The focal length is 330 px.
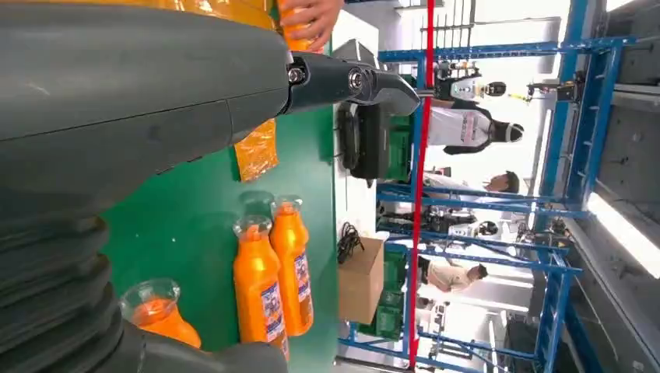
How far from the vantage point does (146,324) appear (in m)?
0.368

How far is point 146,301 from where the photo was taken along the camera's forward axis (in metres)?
0.382

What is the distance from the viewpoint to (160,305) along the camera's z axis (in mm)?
385

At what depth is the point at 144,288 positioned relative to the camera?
392 mm

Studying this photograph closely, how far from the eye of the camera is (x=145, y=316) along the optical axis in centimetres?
37.1
